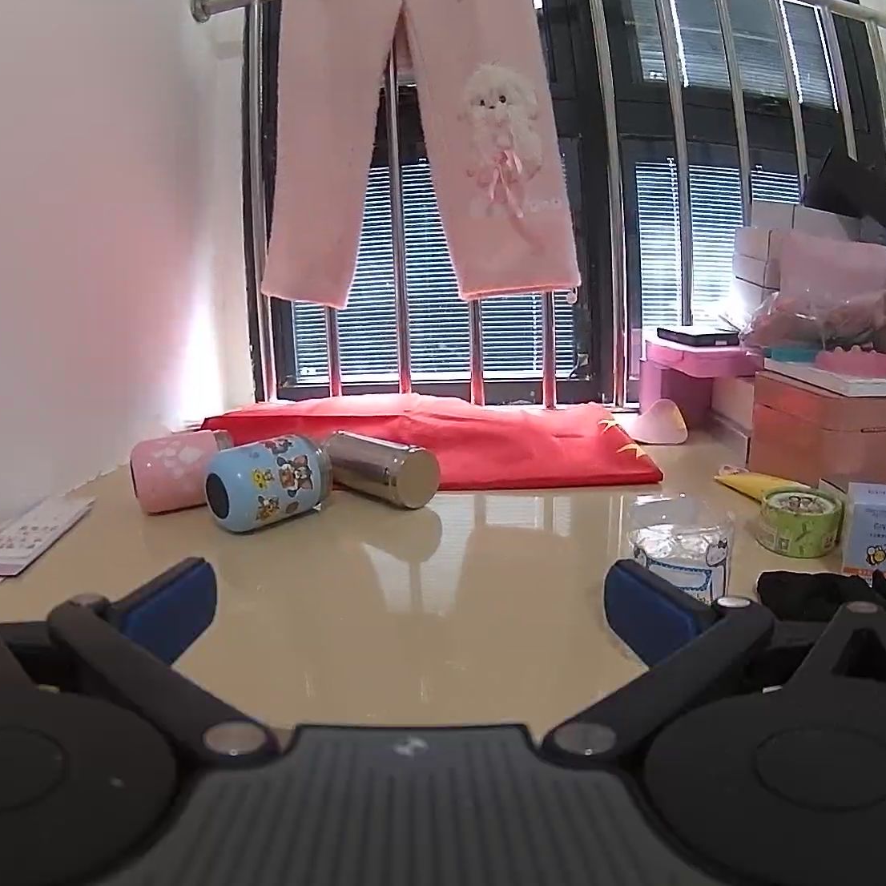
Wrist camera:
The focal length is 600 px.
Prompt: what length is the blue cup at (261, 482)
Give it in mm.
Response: Physically, the blue cup at (261, 482) is about 129 mm in length.

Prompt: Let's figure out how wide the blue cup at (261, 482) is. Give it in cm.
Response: To grasp the blue cup at (261, 482), the gripper must open about 7.9 cm.

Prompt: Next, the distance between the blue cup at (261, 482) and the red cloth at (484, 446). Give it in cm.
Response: The direct distance between the blue cup at (261, 482) and the red cloth at (484, 446) works out to 34.6 cm.

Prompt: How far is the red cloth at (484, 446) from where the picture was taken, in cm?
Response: The camera sees the red cloth at (484, 446) at a depth of 79.7 cm.

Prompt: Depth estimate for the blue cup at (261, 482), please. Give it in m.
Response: The blue cup at (261, 482) appears at a camera distance of 0.546 m.

